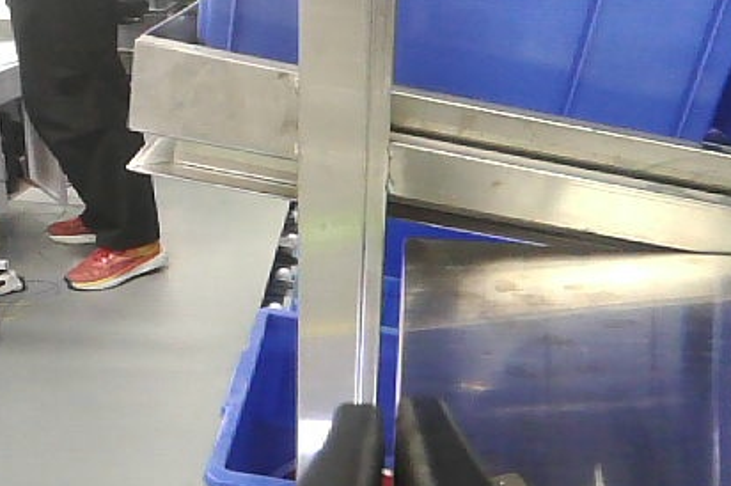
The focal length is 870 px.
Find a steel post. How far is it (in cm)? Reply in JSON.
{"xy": [350, 117], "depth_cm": 60.3}
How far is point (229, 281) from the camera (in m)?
2.506
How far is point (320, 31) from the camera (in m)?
0.581
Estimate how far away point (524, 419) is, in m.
0.428
